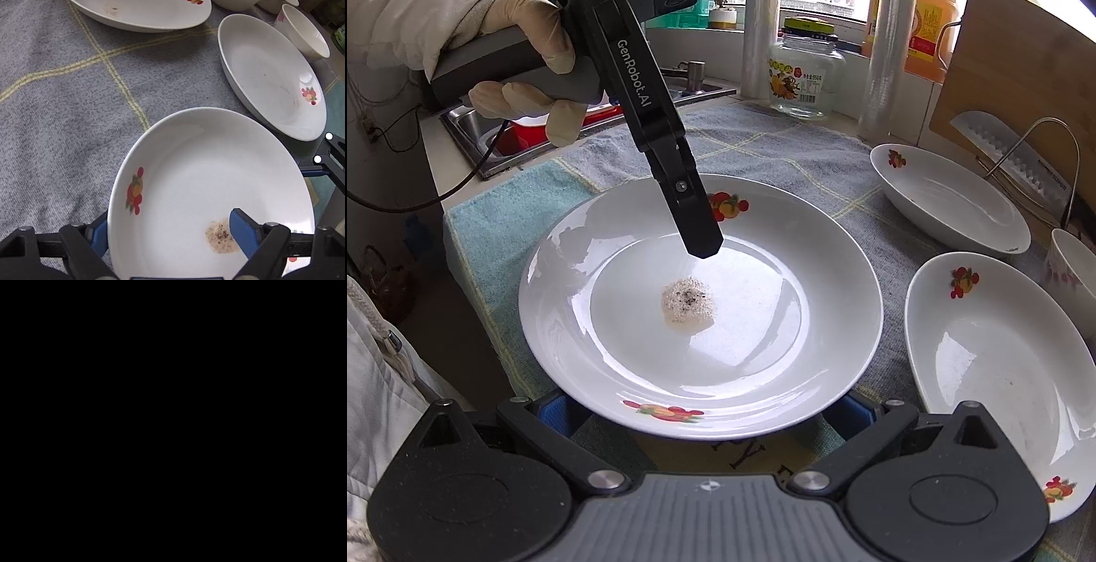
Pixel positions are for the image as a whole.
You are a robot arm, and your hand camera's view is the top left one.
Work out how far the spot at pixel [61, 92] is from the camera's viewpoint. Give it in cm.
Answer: Roughly 17 cm.
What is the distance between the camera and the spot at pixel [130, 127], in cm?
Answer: Roughly 19 cm.
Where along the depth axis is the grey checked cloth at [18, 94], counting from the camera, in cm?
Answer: Roughly 16 cm.
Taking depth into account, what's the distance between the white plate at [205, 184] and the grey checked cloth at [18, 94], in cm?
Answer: Roughly 16 cm.
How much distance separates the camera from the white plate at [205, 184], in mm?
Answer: Roughly 183 mm.
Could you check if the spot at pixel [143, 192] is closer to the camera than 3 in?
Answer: No.
